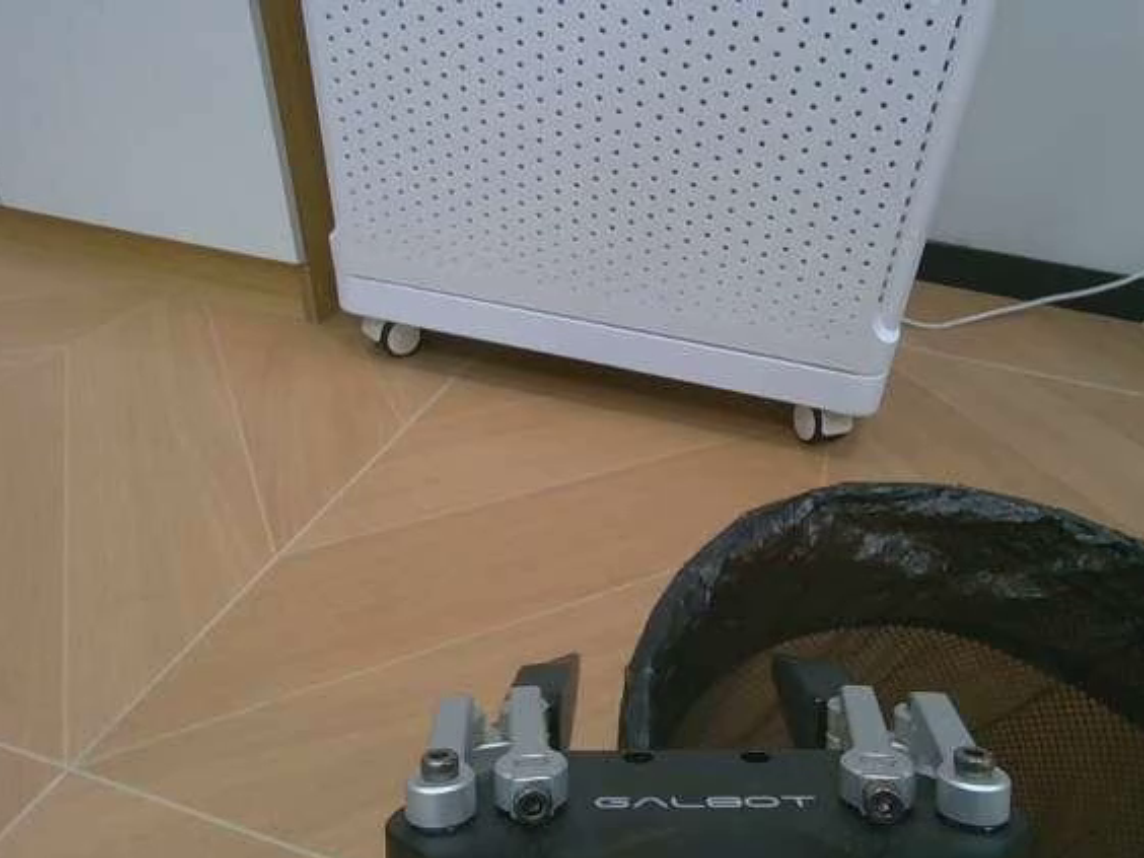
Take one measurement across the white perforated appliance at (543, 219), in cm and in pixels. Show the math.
Real size ~ 53.9 cm
Edge pixels: (335, 219), (925, 219)
Apparent size = 925 - 335 = 590 px
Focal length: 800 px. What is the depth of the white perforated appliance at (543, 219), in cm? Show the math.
Depth = focal length * real size / apparent size = 800 * 53.9 / 590 = 73.1 cm
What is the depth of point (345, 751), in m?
0.49
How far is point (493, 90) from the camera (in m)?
0.66
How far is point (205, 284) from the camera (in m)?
0.95
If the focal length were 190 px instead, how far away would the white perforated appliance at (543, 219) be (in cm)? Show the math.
Depth = focal length * real size / apparent size = 190 * 53.9 / 590 = 17.4 cm
